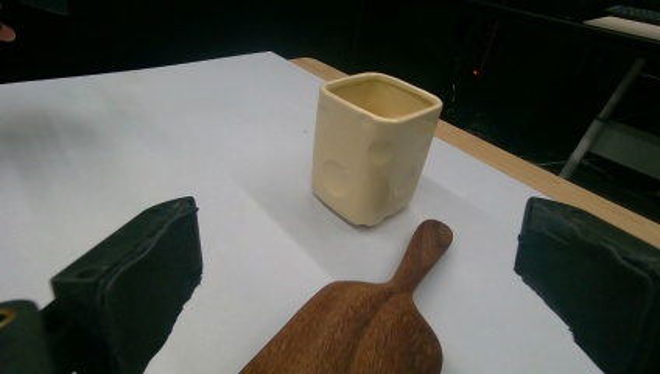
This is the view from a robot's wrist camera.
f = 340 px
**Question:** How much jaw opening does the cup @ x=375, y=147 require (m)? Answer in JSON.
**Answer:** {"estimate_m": 0.098}

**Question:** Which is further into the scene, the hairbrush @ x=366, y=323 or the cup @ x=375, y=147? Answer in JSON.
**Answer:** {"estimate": "cup"}

